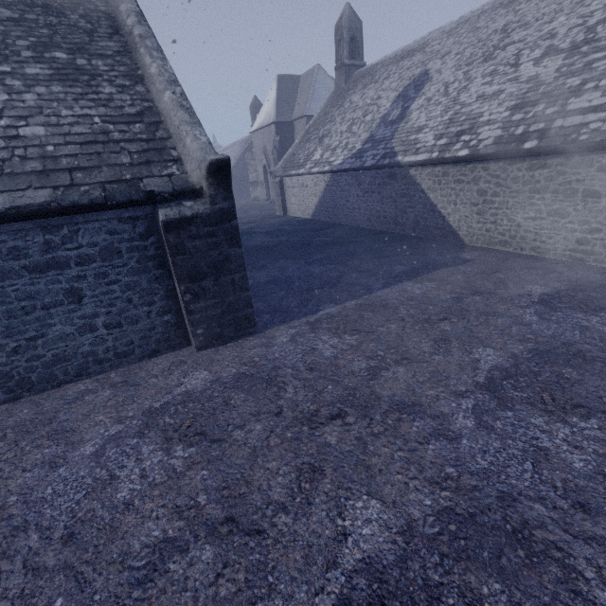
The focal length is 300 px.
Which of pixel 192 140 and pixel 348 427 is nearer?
pixel 348 427

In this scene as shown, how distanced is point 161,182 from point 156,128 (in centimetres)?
135

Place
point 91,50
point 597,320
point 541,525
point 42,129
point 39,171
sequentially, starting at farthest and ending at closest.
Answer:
1. point 91,50
2. point 597,320
3. point 42,129
4. point 39,171
5. point 541,525

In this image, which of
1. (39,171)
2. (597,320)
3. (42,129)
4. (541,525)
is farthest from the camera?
(597,320)

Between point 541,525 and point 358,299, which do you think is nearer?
point 541,525

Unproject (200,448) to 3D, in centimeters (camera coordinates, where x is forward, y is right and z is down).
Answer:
(369, -125, 177)

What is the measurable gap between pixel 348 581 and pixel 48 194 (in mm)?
5799

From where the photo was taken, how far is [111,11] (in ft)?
22.0

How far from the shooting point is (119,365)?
5539mm

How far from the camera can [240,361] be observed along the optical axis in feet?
17.6

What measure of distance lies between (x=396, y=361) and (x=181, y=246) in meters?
4.02

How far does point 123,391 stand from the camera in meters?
4.89

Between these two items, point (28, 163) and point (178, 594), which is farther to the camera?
point (28, 163)

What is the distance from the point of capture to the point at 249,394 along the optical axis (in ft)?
14.8

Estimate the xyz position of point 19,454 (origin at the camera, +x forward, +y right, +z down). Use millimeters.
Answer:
(3900, -3651, 1944)

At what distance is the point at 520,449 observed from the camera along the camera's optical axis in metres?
3.25

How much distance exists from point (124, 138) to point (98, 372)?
410 centimetres

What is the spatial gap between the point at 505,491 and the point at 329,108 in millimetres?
24650

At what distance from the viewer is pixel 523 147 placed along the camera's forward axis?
8.39 metres

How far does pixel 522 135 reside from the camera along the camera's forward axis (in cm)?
863

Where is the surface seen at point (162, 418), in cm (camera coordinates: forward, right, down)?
(422, -196, 162)

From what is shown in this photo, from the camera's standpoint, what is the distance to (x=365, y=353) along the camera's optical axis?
5.19 metres

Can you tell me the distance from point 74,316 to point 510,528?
625 cm
